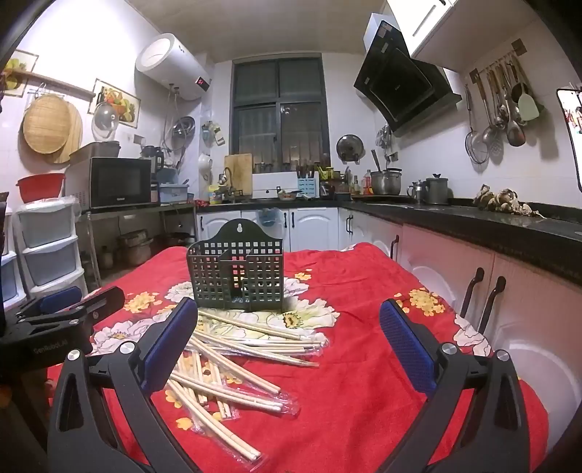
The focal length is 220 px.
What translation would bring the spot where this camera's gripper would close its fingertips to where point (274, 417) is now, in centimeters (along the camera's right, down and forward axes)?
(-1.5, 13.3, 3.3)

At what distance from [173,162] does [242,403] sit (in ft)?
7.655

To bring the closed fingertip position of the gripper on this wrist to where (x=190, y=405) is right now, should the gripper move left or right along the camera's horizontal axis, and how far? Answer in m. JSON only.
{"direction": "left", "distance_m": 0.099}

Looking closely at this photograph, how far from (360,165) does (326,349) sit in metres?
2.301

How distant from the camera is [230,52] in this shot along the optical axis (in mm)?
1983

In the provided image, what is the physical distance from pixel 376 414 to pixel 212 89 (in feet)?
10.060

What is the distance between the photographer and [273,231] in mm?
1889

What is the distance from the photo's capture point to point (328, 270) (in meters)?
0.565

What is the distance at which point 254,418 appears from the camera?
15.9 centimetres

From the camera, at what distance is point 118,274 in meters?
0.988

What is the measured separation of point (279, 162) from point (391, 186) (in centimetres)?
141.2

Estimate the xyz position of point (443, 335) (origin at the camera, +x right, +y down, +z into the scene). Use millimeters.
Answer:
(226, 141, 247)

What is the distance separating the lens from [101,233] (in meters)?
1.126

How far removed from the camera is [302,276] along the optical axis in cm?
54.4

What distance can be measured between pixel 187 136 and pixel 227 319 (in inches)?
88.84

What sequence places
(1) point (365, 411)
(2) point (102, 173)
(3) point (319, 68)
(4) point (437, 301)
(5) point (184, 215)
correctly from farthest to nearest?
(3) point (319, 68)
(5) point (184, 215)
(2) point (102, 173)
(4) point (437, 301)
(1) point (365, 411)

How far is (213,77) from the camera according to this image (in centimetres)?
217.4

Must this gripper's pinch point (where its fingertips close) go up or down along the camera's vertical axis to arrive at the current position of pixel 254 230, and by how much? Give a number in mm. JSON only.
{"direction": "up", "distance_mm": 54}

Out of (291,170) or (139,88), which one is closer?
(139,88)

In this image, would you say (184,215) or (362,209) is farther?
(184,215)

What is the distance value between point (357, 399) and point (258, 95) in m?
2.927

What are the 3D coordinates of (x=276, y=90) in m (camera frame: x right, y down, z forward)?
(-0.157, -1.816, 2.309)

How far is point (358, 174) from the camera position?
226.1cm

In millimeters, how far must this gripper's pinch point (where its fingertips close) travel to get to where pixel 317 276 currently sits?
414

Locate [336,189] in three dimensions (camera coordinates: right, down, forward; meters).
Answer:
(0.476, -0.495, 2.189)

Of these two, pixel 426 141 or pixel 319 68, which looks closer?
pixel 426 141

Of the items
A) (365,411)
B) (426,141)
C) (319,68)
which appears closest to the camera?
(365,411)
